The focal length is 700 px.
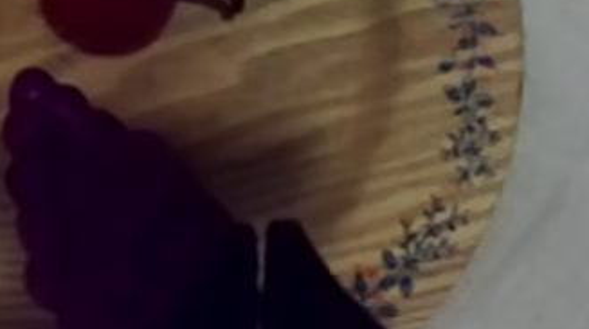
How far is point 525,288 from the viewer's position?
277 millimetres

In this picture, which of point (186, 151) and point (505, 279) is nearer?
point (186, 151)

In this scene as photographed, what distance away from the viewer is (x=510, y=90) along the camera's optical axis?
0.845 ft

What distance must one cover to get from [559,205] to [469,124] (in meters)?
0.06

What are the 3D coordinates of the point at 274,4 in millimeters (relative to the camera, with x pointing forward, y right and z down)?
(255, -7, -60)

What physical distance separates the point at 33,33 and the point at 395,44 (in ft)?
0.45

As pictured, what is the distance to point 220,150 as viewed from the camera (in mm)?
257

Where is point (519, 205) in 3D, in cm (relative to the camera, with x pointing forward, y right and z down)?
(27.4, 9.2, 1.8)

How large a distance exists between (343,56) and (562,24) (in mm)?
97

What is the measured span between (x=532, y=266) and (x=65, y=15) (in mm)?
206

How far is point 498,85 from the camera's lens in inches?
10.14

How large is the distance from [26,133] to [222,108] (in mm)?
73

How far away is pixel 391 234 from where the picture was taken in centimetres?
25.9

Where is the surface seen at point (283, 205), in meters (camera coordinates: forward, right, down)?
(0.260, -0.004, 0.015)

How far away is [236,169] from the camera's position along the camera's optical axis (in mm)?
258

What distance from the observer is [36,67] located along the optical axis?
22.9 centimetres

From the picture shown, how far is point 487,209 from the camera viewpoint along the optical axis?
25.9 centimetres

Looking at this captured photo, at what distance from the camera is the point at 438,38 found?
257mm
